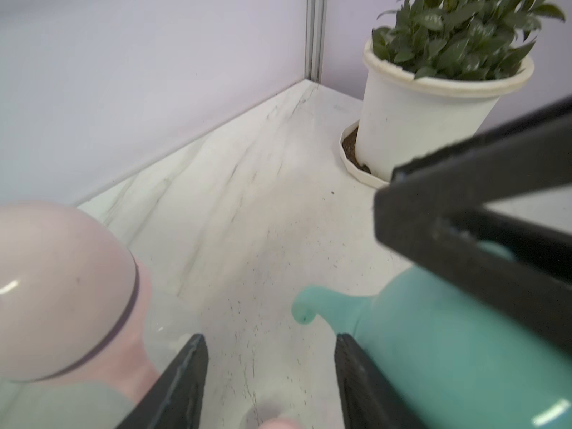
How far away does the spot at <417, 410> sit from the point where this was shot?
6.6 cm.
Q: distance between the spot at <489, 311> and the spot at <417, 410>?
3.1 cm.
Pick the nearer of the spot at <210, 80> and the spot at <318, 92>.
The spot at <210, 80>.
Say the depth of the spot at <192, 203>.
33.8 cm.
What's the front-to-back distance from the spot at <489, 311> to the spot at <358, 262>, relative to the camera?
22.2 cm.
How far does the spot at <502, 87> lie from the point of view of this shot?
22.6 cm.
distance from the spot at <358, 262> to the spot at <502, 87>?
20.4 cm.
